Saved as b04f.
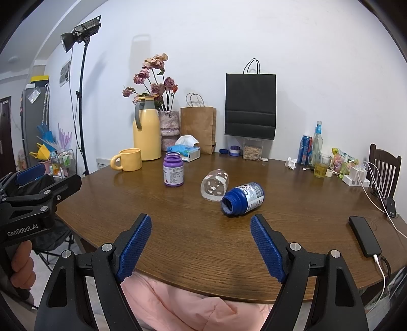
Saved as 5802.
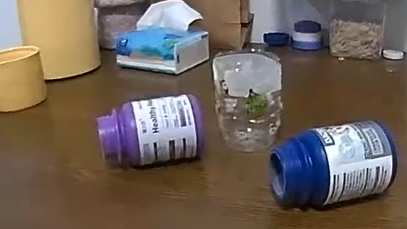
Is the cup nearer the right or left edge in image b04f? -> right
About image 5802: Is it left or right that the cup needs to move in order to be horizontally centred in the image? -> right
